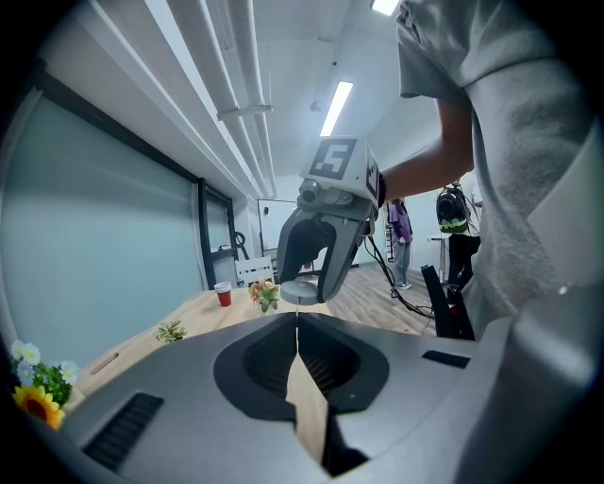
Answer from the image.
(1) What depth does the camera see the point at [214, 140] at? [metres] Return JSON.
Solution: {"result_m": 1.004}
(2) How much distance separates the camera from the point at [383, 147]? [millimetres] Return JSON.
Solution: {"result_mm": 2676}
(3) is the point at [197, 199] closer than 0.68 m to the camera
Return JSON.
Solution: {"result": false}
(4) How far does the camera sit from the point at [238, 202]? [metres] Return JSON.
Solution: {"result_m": 2.222}
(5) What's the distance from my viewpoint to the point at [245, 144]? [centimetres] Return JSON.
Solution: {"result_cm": 118.1}
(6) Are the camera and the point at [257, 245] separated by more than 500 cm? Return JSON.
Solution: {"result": false}
